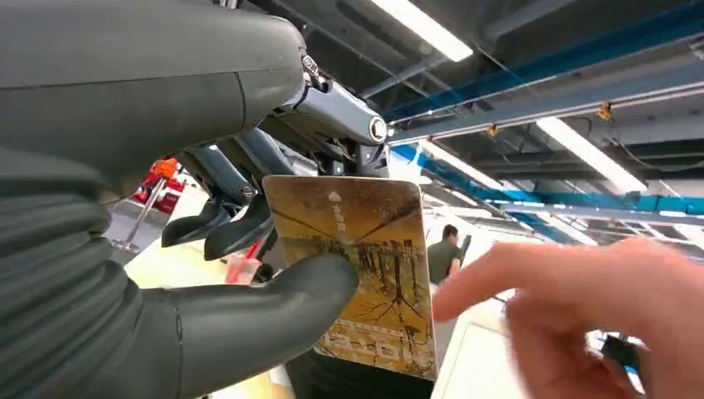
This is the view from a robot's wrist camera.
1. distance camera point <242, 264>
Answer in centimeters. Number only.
94.5
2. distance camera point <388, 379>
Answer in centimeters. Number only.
54.1
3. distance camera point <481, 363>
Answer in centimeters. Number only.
36.3
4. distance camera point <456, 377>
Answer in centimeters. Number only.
35.6
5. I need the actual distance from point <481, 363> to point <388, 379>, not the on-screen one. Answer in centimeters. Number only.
21.9
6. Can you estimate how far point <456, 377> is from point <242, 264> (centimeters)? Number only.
70.7
